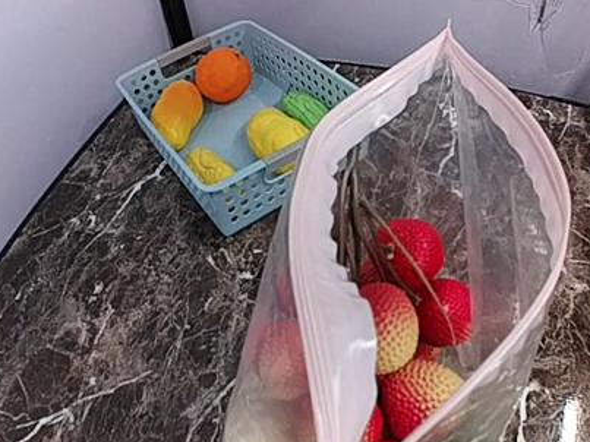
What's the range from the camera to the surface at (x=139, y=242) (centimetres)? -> 54.3 centimetres
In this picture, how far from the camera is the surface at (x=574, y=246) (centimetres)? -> 46.3 centimetres
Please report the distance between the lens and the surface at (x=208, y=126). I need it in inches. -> 25.8 inches
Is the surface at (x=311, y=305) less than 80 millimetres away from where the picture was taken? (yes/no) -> No
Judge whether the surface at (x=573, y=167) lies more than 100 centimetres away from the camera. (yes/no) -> No
